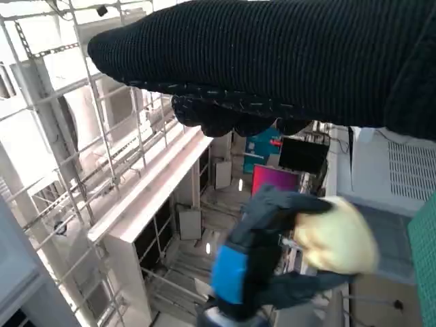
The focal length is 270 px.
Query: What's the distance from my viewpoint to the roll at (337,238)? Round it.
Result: Around 8 in
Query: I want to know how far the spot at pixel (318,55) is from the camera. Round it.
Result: Around 4 in
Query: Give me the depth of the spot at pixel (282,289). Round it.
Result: Around 9 in
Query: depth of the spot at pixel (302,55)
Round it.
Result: Around 4 in
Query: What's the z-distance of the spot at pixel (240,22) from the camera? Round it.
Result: Around 4 in
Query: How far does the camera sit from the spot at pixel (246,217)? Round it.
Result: Around 9 in
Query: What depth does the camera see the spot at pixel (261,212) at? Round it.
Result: Around 9 in
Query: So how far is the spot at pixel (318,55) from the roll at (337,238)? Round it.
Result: Around 6 in
